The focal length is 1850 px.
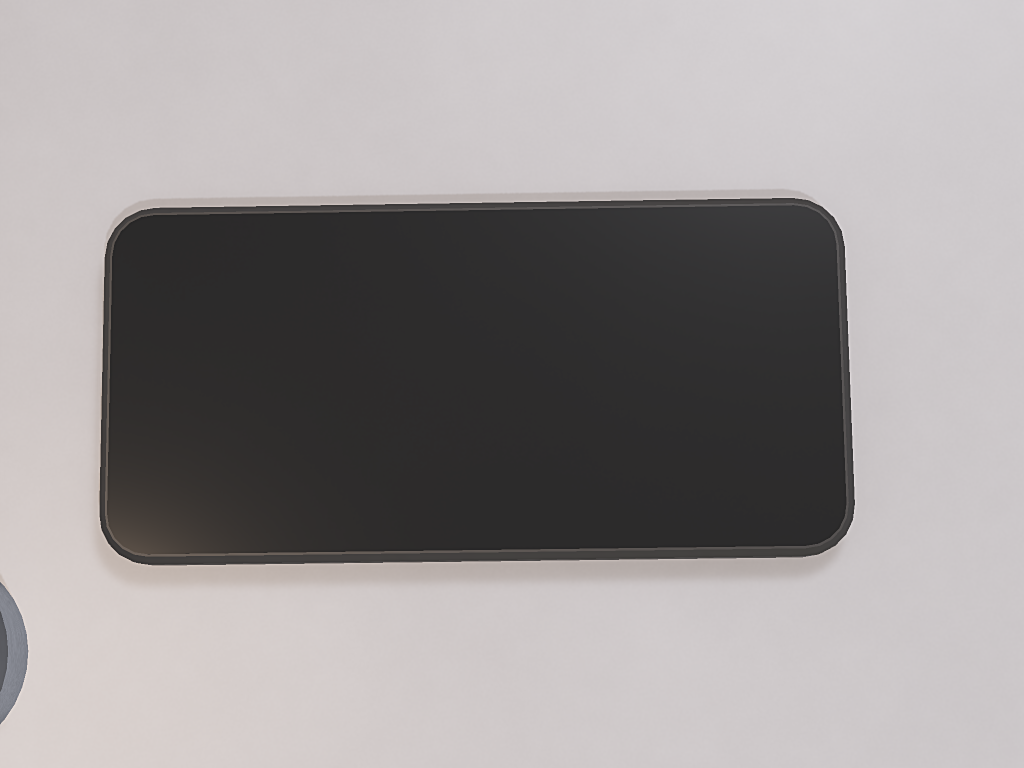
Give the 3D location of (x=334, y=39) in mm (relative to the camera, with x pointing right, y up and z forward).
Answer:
(-39, 75, 403)

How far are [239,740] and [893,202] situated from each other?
17.8 centimetres

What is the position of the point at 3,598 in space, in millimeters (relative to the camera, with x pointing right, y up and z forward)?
(-104, -44, 379)

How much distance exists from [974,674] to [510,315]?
12.1 centimetres

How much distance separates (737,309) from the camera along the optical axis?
0.385 m

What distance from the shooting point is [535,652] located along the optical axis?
38.3 centimetres

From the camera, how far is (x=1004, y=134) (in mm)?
398

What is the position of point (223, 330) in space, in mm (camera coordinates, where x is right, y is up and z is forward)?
(-60, 11, 386)

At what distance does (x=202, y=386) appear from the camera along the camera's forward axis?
384 millimetres

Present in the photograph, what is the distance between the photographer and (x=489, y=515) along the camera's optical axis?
1.245 feet

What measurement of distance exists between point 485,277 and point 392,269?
20 mm

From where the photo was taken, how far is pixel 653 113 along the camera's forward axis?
1.312 ft

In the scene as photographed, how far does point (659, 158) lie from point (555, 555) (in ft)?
0.292

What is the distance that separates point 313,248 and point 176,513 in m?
0.062

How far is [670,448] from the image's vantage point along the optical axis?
1.249 ft

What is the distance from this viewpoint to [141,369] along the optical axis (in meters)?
0.385

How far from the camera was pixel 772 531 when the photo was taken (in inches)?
14.88
